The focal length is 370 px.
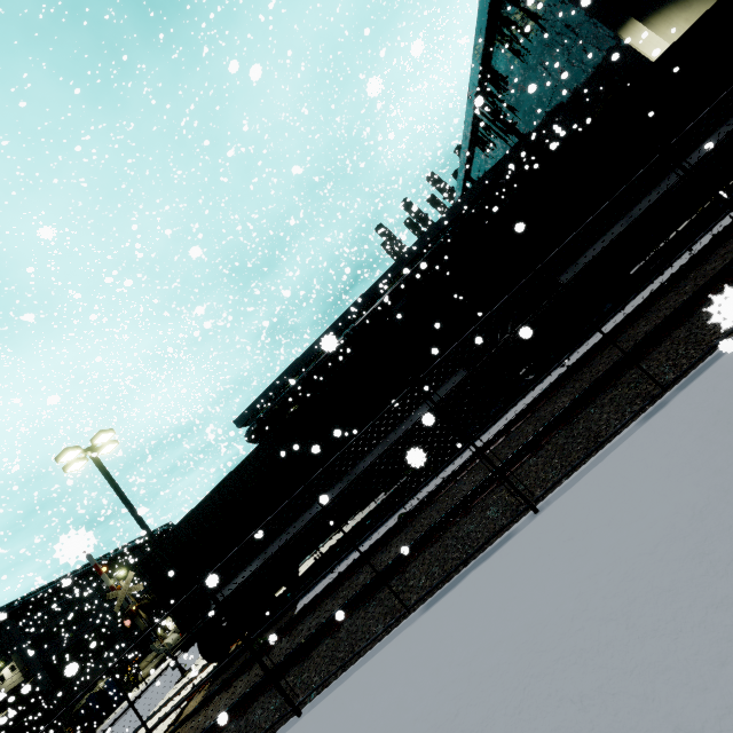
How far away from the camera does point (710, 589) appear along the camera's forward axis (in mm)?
2229

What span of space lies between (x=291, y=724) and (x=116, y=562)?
58.3 m

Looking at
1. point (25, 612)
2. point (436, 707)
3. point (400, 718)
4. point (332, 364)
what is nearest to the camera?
point (436, 707)

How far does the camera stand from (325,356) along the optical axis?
90.6 ft

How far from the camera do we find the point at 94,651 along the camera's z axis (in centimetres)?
3981

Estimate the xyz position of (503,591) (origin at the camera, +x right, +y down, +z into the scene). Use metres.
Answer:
(1.37, 2.25, 3.67)

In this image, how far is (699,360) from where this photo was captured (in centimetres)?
427

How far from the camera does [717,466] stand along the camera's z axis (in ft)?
9.43

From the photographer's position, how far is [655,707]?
79.7 inches

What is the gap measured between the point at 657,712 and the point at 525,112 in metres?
32.0

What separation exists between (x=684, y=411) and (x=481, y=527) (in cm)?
278

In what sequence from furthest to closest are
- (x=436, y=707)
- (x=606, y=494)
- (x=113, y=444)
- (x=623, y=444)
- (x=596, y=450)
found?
(x=113, y=444), (x=596, y=450), (x=623, y=444), (x=606, y=494), (x=436, y=707)

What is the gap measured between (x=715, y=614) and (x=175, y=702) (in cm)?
1644

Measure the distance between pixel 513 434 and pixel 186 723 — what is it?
999cm

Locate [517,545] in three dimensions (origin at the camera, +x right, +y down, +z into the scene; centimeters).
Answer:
(173, 205, 420)

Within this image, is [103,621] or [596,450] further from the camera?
[103,621]

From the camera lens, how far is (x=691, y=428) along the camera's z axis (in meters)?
3.50

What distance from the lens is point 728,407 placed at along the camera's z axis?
3.35 metres

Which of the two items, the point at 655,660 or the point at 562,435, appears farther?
the point at 562,435

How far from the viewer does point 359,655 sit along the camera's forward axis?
4906 mm

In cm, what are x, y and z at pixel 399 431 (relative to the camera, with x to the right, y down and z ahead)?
(90, 178, 1009)

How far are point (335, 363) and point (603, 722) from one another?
27.4 m

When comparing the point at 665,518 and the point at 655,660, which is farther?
the point at 665,518
